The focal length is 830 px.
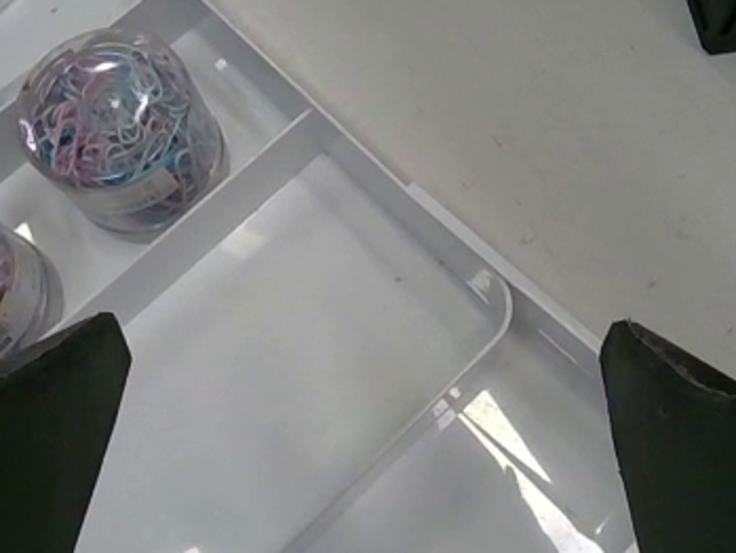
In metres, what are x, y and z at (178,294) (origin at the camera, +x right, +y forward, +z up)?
(-0.068, 0.301, -0.006)

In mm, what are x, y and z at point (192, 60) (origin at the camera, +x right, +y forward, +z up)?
(-70, 331, 87)

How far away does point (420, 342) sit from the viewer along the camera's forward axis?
0.945 ft

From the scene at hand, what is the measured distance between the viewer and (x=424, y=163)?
0.31 metres

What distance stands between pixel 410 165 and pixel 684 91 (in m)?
0.11

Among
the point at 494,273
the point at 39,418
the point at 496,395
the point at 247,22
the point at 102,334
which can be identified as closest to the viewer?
the point at 39,418

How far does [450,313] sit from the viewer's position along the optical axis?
0.29 m

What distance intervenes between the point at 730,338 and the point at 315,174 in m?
0.16

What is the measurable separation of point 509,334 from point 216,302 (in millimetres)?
105

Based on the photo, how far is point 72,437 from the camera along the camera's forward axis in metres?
0.13

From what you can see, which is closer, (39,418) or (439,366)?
(39,418)

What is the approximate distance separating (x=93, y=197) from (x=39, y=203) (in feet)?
0.20

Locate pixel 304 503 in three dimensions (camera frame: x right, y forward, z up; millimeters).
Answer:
(-21, 275, -75)

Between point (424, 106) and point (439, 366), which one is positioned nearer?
point (439, 366)

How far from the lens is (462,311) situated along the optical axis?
29.0 cm

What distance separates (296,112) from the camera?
31.4 centimetres

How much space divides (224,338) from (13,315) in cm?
6.9

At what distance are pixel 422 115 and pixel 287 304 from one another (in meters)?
0.09

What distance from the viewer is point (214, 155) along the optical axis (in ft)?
0.97

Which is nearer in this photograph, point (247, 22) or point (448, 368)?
point (448, 368)

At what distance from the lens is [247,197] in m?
0.30

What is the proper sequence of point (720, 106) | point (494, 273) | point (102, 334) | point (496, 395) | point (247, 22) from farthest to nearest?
1. point (247, 22)
2. point (720, 106)
3. point (496, 395)
4. point (494, 273)
5. point (102, 334)

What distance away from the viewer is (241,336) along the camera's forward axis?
29.4cm
